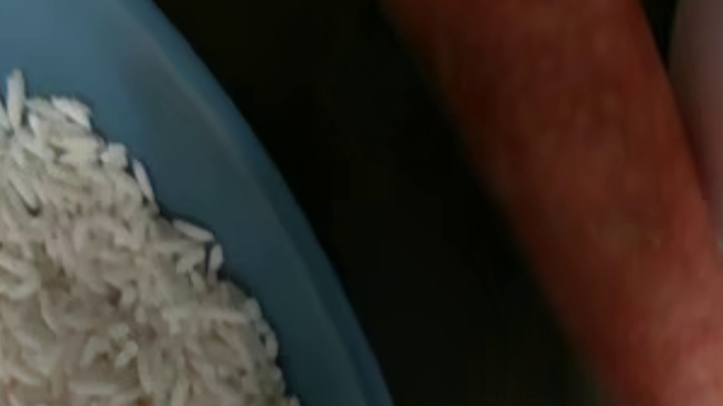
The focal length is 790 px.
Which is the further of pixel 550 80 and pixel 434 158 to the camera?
pixel 434 158

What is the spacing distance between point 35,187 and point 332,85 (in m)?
0.046

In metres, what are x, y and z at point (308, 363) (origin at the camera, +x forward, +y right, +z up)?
(0.104, -0.007, -0.022)

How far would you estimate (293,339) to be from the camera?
0.105 meters

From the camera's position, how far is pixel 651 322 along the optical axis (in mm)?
89

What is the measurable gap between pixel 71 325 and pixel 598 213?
7.4cm

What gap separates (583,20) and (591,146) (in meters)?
0.013

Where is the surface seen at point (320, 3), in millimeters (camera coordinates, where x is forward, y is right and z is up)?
(111, -6, 27)

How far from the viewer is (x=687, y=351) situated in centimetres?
9.0

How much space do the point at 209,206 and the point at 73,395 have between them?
0.035 meters

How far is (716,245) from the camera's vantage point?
0.092 metres

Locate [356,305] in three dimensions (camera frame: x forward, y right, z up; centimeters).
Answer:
(11.4, -0.1, -1.5)

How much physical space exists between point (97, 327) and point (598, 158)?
0.236 feet

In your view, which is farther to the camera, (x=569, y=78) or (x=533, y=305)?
(x=533, y=305)

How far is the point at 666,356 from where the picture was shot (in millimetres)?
90

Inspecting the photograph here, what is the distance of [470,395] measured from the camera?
0.369 feet

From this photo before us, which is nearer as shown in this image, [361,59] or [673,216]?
[673,216]

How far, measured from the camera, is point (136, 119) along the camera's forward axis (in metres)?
0.106

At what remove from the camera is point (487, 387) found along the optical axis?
112 millimetres

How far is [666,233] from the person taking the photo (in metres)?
0.088

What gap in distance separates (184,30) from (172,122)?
17 millimetres
